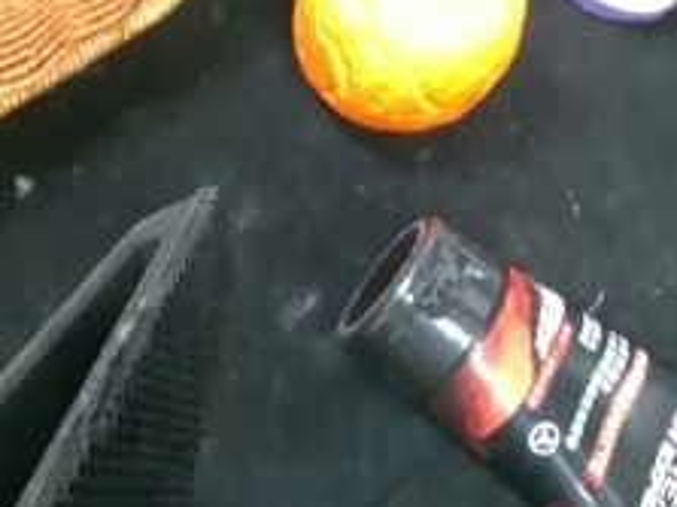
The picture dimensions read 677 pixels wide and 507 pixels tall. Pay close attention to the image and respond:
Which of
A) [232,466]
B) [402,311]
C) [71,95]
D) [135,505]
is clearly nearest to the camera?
[135,505]

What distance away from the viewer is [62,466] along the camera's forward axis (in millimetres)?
82

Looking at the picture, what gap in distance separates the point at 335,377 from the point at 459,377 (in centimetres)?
4.8

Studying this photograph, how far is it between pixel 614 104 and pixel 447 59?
0.327 feet

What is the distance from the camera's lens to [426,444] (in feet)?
0.981

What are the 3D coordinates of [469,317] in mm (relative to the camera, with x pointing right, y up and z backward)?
(36, -18, -269)

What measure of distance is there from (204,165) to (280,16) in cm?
6.6

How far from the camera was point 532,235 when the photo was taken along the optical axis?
33.4cm

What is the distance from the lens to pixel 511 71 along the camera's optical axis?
1.183 ft

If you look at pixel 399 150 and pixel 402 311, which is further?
pixel 399 150

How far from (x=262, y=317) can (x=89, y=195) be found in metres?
0.064

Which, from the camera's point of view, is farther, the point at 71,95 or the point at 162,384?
the point at 71,95

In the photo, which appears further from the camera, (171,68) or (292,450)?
(171,68)

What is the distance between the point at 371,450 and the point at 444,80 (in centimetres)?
11.4

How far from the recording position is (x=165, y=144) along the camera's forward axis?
1.069 feet

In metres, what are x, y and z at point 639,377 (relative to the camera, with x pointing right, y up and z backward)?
(0.093, -0.039, -0.295)

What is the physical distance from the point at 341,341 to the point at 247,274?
0.116 feet

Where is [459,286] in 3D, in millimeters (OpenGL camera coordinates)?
(34, -9, -270)

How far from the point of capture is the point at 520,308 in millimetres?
276

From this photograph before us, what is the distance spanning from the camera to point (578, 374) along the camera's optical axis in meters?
0.282

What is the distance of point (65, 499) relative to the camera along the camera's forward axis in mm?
81

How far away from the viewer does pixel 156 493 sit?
9.8cm

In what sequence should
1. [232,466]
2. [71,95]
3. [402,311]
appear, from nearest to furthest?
[402,311] < [232,466] < [71,95]
